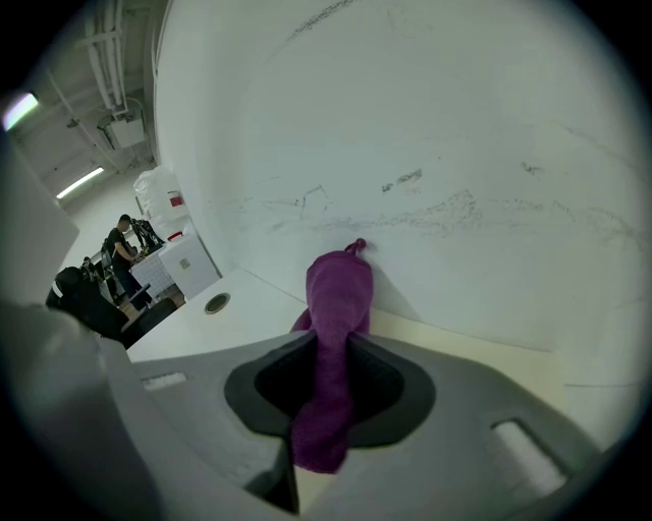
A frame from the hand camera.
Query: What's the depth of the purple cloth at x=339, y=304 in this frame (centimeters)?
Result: 10.6 cm
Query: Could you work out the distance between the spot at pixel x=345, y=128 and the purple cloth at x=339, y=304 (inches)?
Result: 4.6 in
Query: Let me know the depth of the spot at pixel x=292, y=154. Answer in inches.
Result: 4.5 in
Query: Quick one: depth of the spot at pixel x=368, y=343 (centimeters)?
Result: 8.7 cm
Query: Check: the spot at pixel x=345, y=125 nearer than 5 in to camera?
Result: yes
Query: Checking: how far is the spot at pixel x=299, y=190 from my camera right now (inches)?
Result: 5.2 in
